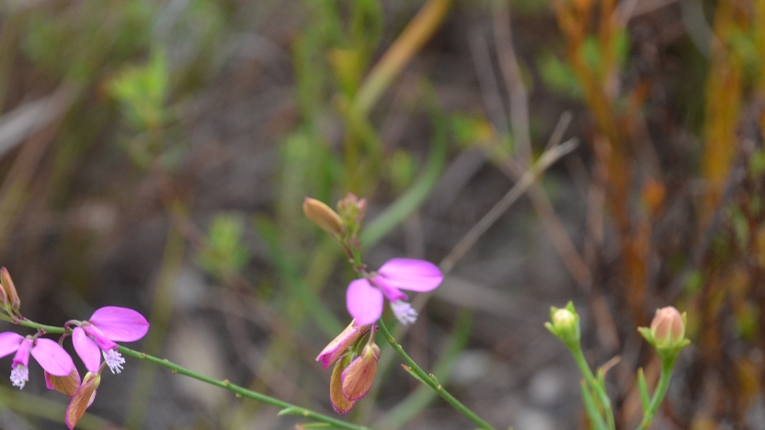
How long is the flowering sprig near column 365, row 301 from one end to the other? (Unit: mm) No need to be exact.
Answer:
25mm
